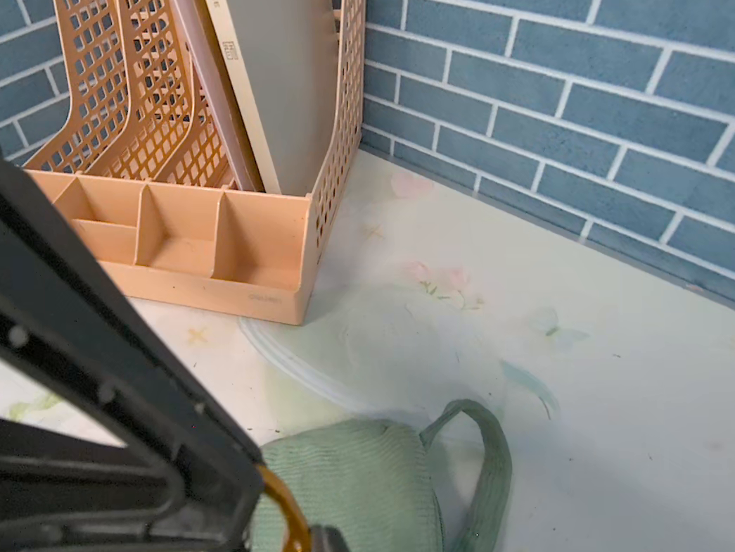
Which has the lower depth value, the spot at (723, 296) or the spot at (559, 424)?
the spot at (559, 424)
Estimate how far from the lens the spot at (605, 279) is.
about 50.8 cm
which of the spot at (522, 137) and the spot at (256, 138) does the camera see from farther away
the spot at (522, 137)
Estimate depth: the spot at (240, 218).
about 42.3 cm
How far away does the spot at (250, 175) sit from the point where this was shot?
about 40.9 cm
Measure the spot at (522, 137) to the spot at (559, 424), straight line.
about 28.0 cm
